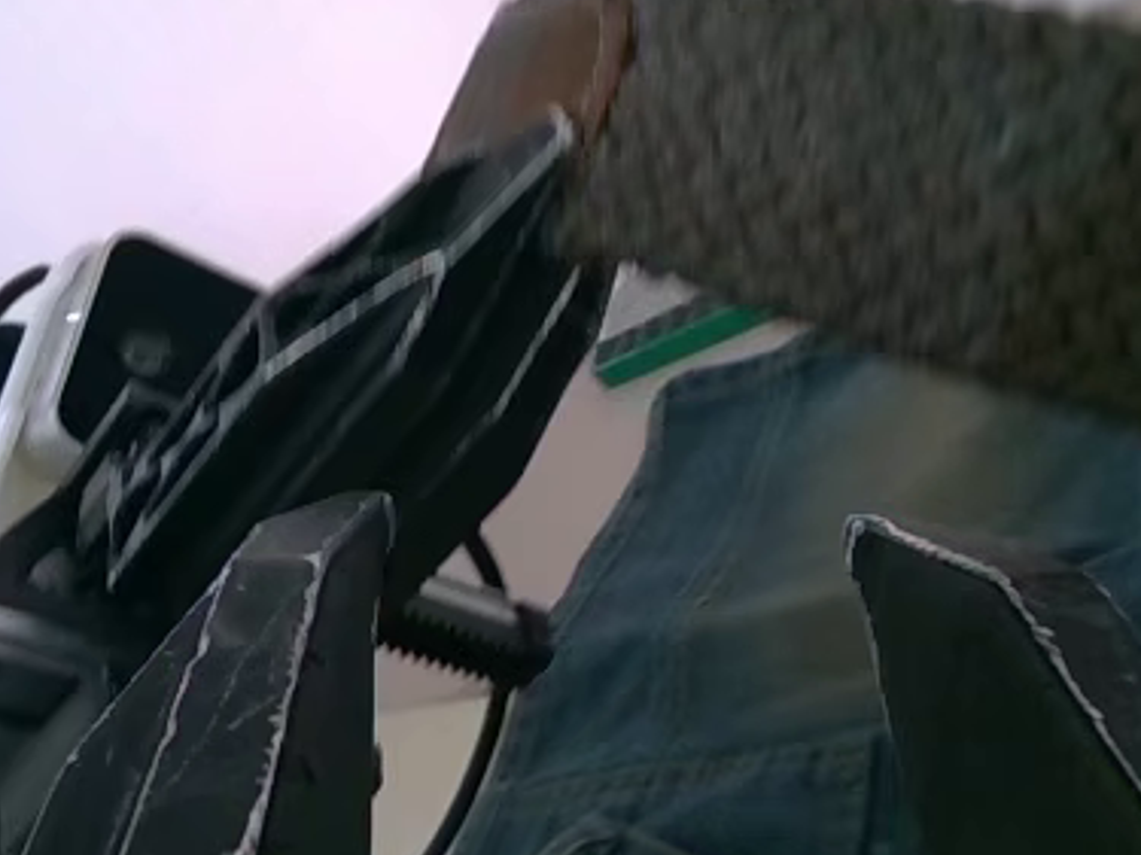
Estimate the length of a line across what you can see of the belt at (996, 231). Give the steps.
Real span ≈ 2.9 cm
Edge pixels: (966, 376), (1044, 4)
Apparent span = √((1044 − 966)² + (376 − 4)²) = 380 px
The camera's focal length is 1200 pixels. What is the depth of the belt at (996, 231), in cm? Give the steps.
Depth = focal length × real span / apparent span = 1200 × 2.9 / 380 = 9.2 cm
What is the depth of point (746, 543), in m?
0.415
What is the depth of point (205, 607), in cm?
7.6
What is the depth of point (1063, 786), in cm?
6.9
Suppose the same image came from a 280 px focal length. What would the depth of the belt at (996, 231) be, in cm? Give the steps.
Depth = focal length × real span / apparent span = 280 × 2.9 / 380 = 2.1 cm
